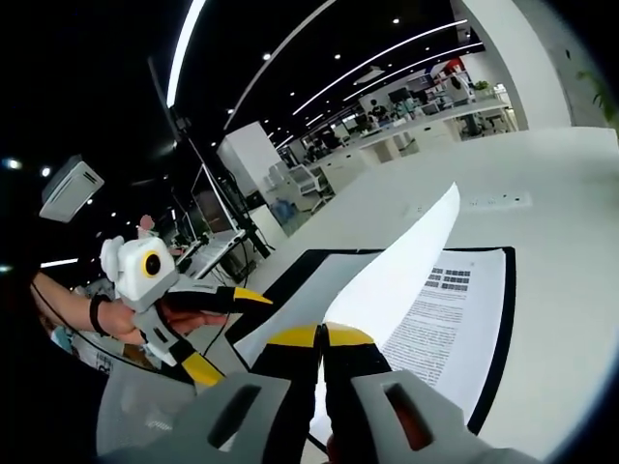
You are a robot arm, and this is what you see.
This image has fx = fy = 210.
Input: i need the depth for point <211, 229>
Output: About 0.82 meters.
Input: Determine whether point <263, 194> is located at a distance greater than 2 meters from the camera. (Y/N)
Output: Y
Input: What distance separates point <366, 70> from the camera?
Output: About 4.30 meters.
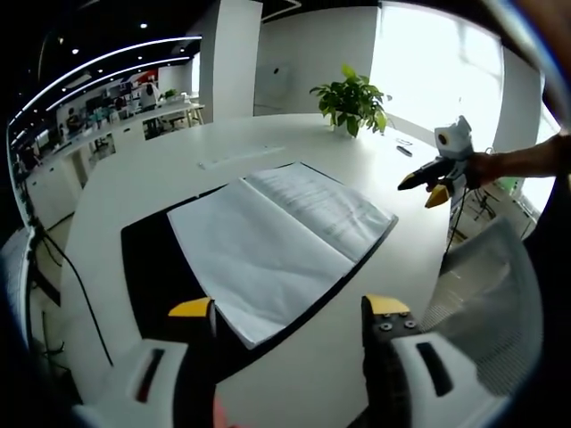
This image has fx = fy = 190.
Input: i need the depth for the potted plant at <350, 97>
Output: About 0.73 meters.
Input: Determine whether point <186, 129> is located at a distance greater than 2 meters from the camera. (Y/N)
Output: N
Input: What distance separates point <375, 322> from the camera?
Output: About 0.07 meters.
